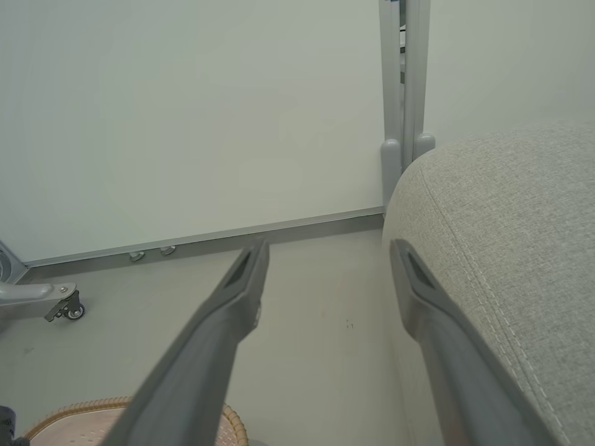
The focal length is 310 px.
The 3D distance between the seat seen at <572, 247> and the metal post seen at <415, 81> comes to 45.1 centimeters.
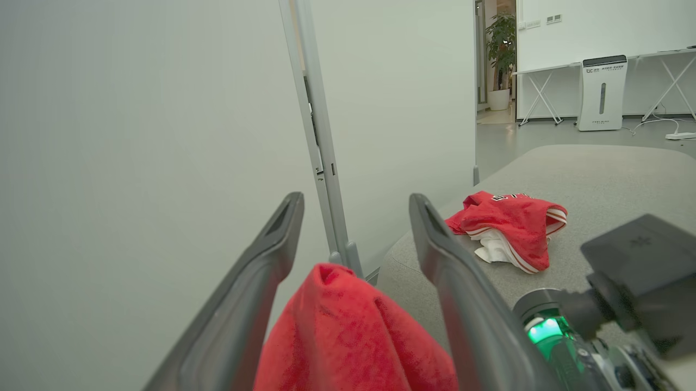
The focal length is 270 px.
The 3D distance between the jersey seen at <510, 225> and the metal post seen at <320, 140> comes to 49.2 centimeters.
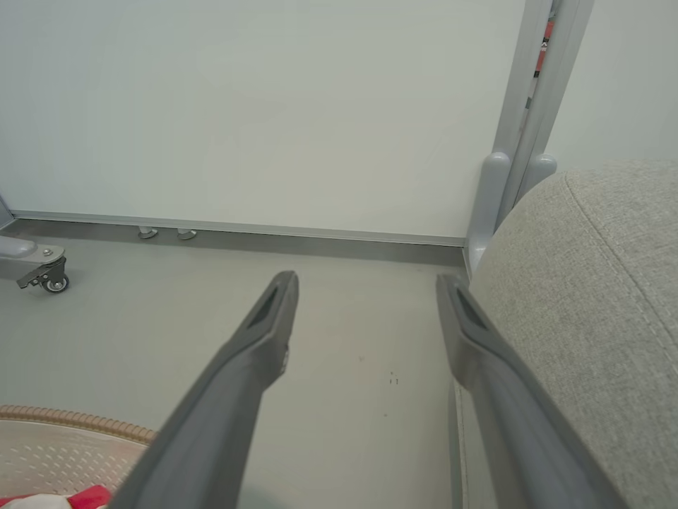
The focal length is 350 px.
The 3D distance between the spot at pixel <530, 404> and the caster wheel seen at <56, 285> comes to 78.9 centimeters.
